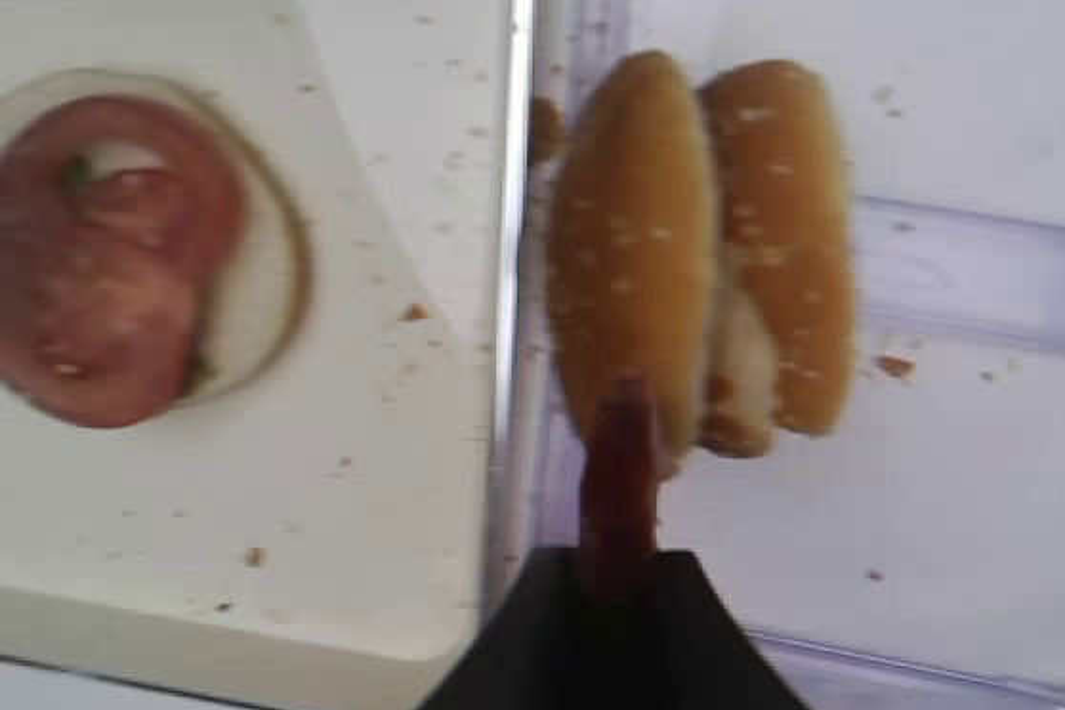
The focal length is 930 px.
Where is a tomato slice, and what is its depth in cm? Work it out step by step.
Location: (111, 256)
Endpoints: (123, 98), (123, 424)
Apparent span = 424 - 98 = 326 px
Actual span: about 8.6 cm
Depth = focal length * actual span / apparent span = 930 * 8.6 / 326 = 24.5 cm
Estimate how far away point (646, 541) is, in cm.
11.1
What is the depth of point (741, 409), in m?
0.189
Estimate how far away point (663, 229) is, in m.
0.162
